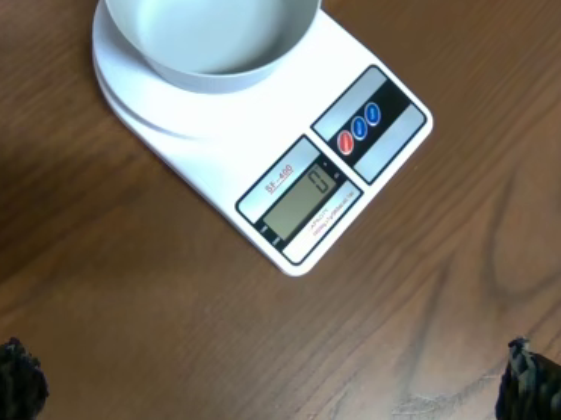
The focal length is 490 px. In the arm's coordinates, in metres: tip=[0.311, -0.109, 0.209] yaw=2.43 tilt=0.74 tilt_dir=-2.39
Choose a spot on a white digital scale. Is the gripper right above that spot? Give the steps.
White digital scale: pixel (289, 147)
Going straight down, the gripper lands at: (235, 357)
Offset right in the picture: about 0.030 m
Offset up in the picture: about 0.130 m
Picture right, in the arm's axes = (cos(yaw), sin(yaw)) = (cos(2.43), sin(2.43)) = (-0.757, 0.653)
Picture up, in the arm's axes = (-sin(yaw), cos(yaw)) = (-0.653, -0.757)
Move = offset right * picture right + offset up * picture up = 0.030 * (-0.757, 0.653) + 0.130 * (-0.653, -0.757) = (-0.108, -0.079) m
Goal = tip + move = (0.311, -0.109) + (-0.108, -0.079) = (0.203, -0.188) m
Distance to move = sqrt((-0.108)^2 + (-0.079)^2) = 0.134 m
Lined up (within 0.02 m)? 0.134 >= 0.02, so no
